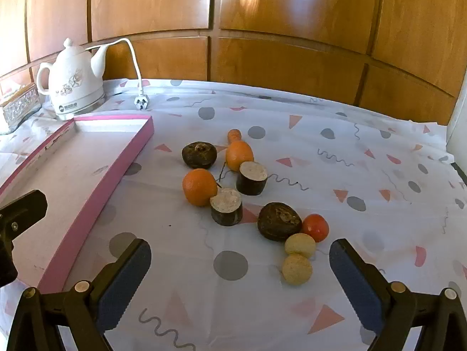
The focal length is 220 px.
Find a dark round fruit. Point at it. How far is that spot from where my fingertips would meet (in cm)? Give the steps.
Where the fingertips would meet: at (241, 235), depth ≈ 12.9 cm
Dark round fruit: at (200, 155), depth ≈ 27.9 cm
Ahead = object depth − fingertip depth = 27.9 − 12.9 = 15.0 cm
Right of the fingertips ≈ -5.1 cm
Down from the fingertips ≈ -6.1 cm
Distance = √(ahead² + right² + down²) = √(15.0² + (-5.1)² + (-6.1)²) = 17.0 cm
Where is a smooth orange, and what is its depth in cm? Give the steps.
Position in the image: (198, 184)
Opposite edges: (193, 170), (206, 205)
Size in pixels = √((206 − 193)² + (205 − 170)²) = 37 px
True size ≈ 3.9 cm
Distance from the camera = focal length × true size / size in pixels = 220 × 3.9 / 37 = 23.2 cm
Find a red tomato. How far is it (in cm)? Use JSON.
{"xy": [315, 225], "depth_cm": 20.2}
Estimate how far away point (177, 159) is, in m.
0.297
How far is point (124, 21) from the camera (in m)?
0.414
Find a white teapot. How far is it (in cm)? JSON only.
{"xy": [75, 90], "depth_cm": 37.2}
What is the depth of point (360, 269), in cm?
7.3
